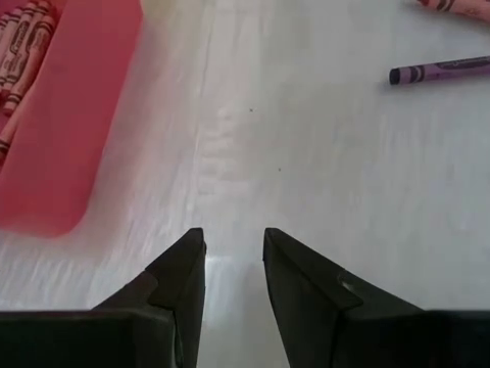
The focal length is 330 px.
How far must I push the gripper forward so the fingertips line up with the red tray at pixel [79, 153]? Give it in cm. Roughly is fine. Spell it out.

Seven centimetres.

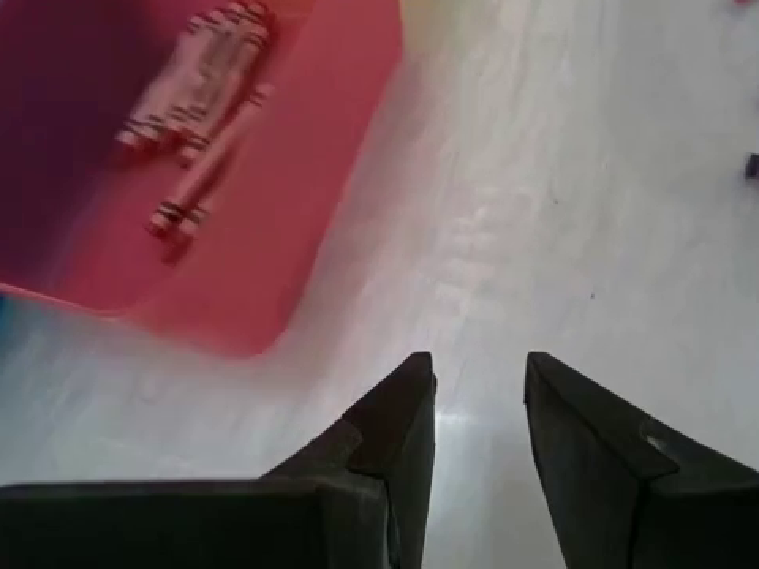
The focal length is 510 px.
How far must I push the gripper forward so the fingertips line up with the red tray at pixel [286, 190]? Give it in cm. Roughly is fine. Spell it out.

Six centimetres.

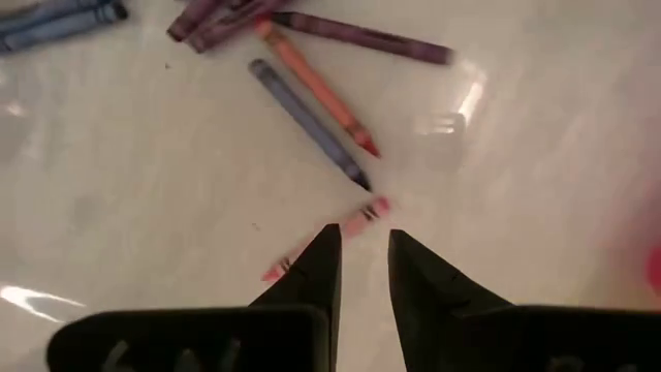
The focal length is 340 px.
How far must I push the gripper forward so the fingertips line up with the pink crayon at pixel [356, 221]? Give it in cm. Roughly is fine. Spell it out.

Ten centimetres.

